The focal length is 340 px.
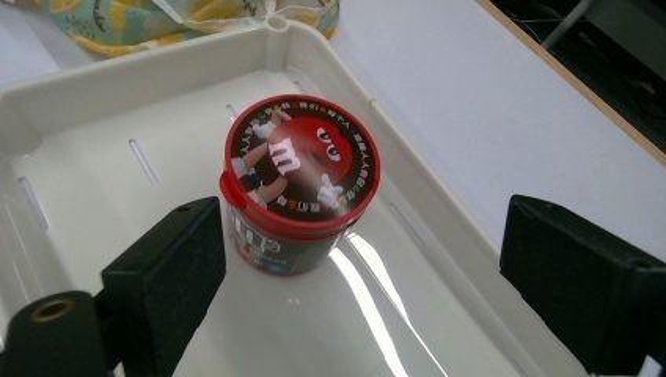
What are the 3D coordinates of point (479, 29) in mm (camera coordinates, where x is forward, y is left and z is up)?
(362, -157, 170)

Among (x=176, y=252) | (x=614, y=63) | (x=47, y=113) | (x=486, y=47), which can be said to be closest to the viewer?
(x=176, y=252)

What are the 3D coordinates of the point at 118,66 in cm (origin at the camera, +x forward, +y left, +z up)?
(18.4, 11.6, 6.6)

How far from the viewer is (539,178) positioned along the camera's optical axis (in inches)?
11.16

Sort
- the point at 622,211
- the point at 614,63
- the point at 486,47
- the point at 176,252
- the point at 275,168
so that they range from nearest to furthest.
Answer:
the point at 176,252 < the point at 275,168 < the point at 622,211 < the point at 486,47 < the point at 614,63

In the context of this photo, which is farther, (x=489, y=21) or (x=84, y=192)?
(x=489, y=21)

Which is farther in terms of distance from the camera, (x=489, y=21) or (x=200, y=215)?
(x=489, y=21)

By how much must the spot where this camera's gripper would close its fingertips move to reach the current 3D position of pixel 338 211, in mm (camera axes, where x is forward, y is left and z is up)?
(18, 7, -2)

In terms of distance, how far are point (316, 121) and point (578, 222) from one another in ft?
0.33

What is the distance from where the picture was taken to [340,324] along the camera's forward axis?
0.19 metres

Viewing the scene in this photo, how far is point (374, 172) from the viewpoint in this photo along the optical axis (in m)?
0.14

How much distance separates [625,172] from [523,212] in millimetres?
322

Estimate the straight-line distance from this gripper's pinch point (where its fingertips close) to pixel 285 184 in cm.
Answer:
3.2

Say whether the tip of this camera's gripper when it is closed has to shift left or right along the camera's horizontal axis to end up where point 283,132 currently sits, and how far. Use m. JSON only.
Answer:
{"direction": "left", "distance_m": 0.029}

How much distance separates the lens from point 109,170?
0.638 feet

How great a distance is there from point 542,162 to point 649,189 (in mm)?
116

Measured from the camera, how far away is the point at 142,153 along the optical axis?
0.20 meters

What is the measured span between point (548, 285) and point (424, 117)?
218mm

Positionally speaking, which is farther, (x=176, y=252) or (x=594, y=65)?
(x=594, y=65)

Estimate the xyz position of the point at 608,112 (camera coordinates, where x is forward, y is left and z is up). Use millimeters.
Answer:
(366, -298, 82)

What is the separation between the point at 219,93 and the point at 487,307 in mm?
225

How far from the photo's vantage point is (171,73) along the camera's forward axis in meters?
0.21

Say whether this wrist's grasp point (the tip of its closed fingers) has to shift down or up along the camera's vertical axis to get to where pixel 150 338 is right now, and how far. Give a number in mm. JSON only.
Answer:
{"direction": "down", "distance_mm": 21}

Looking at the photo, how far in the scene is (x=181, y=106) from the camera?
0.737 feet

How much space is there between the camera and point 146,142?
208 mm

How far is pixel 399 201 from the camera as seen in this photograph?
231mm

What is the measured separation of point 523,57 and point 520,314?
11.16 inches
